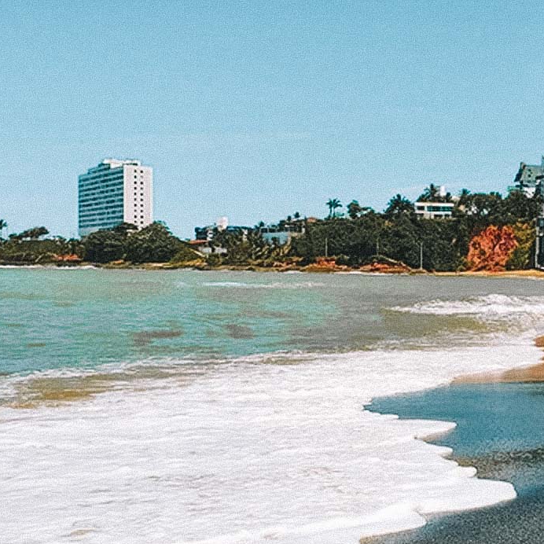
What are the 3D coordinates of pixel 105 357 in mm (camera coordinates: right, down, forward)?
(-3308, 1701, 16287)

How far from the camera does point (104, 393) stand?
10.9 m

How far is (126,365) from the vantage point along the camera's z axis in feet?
48.5

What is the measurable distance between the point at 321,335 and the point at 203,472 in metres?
15.9

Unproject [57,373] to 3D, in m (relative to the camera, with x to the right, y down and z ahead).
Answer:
(-3.56, 1.70, 13.59)

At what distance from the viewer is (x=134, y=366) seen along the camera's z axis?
14.5 meters

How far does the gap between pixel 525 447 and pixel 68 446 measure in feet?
12.8

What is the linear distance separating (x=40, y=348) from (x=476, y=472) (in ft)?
45.9

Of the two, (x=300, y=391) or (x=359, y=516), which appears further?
(x=300, y=391)

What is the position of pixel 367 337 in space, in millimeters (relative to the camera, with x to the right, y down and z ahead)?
(2409, 1667, 20815)

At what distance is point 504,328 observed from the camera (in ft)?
77.3

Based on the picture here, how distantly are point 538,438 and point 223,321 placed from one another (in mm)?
20740

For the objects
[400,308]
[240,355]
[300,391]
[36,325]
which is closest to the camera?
[300,391]

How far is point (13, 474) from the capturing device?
6.15 m

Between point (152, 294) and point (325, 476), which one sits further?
point (152, 294)

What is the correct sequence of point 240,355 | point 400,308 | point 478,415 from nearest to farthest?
point 478,415
point 240,355
point 400,308

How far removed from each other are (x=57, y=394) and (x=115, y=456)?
4594mm

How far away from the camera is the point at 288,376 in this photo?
12370 millimetres

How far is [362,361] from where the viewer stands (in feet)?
47.9

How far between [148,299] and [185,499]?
42223 mm

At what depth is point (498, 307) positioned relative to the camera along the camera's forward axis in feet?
120

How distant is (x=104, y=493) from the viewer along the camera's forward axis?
18.0 feet

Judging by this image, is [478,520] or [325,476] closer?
[478,520]
